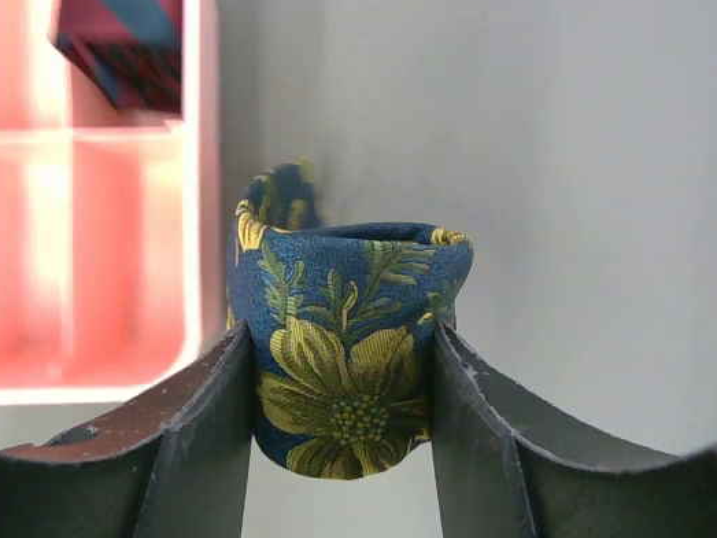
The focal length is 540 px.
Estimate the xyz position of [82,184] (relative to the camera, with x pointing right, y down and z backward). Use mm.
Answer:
(-133, -41, -257)

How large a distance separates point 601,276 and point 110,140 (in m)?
0.280

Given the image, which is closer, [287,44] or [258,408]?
[258,408]

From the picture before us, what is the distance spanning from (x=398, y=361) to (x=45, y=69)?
298 mm

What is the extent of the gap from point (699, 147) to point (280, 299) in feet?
1.033

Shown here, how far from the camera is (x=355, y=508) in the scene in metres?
0.314

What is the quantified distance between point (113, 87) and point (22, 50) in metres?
0.085

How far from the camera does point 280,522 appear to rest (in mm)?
312

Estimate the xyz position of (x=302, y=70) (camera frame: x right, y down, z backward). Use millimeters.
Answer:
(-33, -118, -316)

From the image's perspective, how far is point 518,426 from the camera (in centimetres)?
7.9

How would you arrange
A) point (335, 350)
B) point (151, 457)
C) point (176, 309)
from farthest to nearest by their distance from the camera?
point (176, 309) → point (335, 350) → point (151, 457)

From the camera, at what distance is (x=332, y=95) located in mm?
317

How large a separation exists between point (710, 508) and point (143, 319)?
1.029 ft

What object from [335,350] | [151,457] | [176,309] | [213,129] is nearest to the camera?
[151,457]

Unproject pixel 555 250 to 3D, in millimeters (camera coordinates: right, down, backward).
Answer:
(118, -11, -319)

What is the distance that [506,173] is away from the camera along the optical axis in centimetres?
31.9

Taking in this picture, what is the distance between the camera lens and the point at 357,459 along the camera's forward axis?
12.5cm

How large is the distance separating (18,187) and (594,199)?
332 millimetres

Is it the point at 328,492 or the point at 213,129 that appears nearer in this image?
the point at 213,129

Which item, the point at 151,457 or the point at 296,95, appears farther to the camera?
the point at 296,95

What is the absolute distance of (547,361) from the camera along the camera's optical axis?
12.52 inches

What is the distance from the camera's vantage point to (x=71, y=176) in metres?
0.249

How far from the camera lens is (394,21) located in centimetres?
31.8
